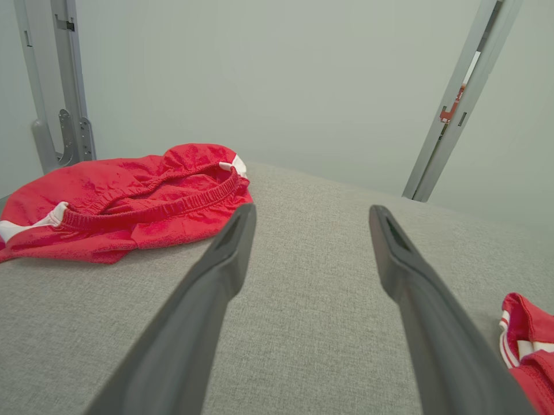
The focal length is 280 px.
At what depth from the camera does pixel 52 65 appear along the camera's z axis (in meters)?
0.780

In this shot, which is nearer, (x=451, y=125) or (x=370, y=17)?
(x=370, y=17)

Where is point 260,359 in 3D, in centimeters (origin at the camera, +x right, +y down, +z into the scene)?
(-1.2, 11.2, 21.1)

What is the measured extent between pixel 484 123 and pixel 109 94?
1028 mm

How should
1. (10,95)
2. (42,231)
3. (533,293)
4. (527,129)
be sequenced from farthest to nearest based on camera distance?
(10,95) → (527,129) → (533,293) → (42,231)

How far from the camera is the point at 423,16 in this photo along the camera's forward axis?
57.4cm

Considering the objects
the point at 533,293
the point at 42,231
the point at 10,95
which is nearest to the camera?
the point at 42,231

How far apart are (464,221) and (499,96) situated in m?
0.403

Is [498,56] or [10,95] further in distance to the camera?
[10,95]

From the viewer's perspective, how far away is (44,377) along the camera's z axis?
0.190 meters

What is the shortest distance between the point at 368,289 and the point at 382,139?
55.5 centimetres

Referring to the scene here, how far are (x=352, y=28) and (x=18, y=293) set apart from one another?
28.53 inches

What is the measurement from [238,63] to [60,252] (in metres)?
0.624

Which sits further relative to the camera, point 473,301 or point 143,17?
point 143,17

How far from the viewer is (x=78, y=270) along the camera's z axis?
26.0 centimetres

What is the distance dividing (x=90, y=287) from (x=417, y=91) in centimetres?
72.9

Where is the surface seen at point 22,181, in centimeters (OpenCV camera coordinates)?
(-68.0, -7.1, 78.7)

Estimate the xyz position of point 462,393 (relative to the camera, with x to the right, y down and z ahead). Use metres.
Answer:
(0.034, 0.035, 0.049)

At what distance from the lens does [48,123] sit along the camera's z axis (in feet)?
2.734

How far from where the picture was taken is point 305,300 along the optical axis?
0.255m

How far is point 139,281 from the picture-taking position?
0.839ft

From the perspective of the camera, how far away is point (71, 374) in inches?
7.62

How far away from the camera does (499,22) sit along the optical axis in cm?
54.4
